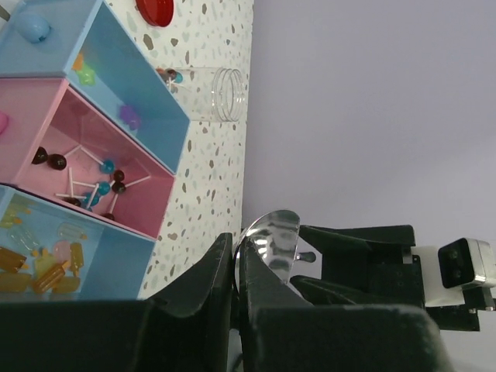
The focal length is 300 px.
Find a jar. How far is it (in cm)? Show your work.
Position in the image: (205, 93)
Endpoints: (207, 67), (207, 121)
Span in pixels = 121 - 67 = 54 px
True span: about 6.1 cm
Distance from the camera = focal length * true span / span in pixels = 300 * 6.1 / 54 = 33.9 cm
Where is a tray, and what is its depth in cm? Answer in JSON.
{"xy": [139, 77], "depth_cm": 29.9}
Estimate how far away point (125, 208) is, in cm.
33.4
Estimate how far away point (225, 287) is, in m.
0.085
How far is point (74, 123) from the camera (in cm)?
25.0
